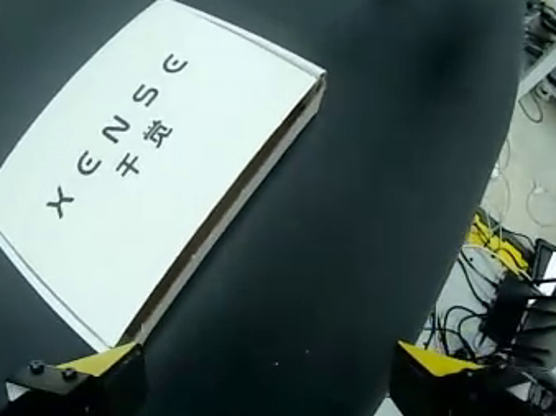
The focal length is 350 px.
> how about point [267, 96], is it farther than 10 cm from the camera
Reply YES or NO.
YES
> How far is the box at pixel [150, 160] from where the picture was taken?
about 17.7 cm
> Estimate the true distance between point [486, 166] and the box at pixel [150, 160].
about 23.3 cm
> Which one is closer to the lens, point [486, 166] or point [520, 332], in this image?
point [486, 166]
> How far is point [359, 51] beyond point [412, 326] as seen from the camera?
about 5.8 cm
